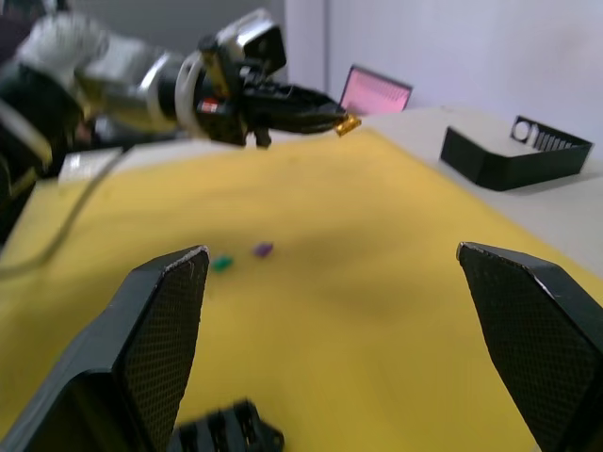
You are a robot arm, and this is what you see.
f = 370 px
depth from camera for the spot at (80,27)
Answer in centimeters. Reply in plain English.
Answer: Relative to the camera, the spot at (80,27) sits at a depth of 30.0 cm.
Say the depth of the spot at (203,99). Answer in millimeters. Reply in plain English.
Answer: The z-distance from the camera to the spot at (203,99) is 296 mm.
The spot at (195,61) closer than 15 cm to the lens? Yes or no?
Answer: no
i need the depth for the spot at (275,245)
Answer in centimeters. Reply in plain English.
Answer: The spot at (275,245) has a depth from the camera of 38.0 cm.
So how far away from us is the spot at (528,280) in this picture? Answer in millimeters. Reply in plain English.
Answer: Relative to the camera, the spot at (528,280) sits at a depth of 73 mm.
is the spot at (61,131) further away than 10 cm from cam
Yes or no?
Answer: yes
